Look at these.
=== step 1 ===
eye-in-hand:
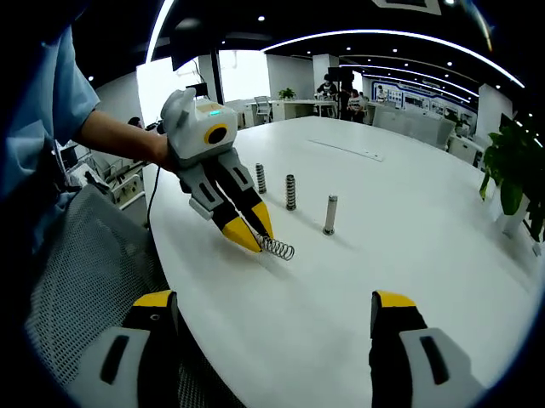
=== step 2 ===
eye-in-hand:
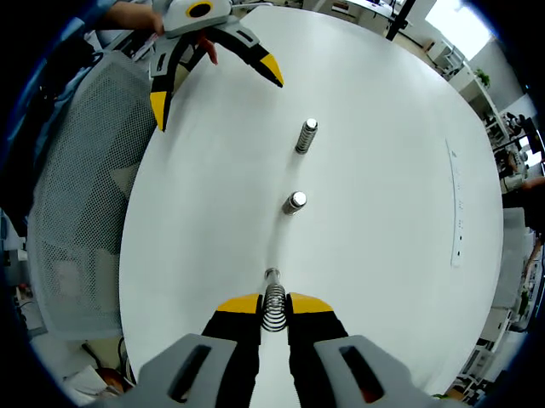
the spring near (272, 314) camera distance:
4 in
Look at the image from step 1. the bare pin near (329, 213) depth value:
9 in
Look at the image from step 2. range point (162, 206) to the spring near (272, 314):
7 in
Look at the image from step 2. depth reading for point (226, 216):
8 in
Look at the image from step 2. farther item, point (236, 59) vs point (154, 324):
point (236, 59)
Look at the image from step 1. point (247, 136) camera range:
30 in
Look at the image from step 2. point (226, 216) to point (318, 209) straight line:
4 in
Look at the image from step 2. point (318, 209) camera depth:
8 in
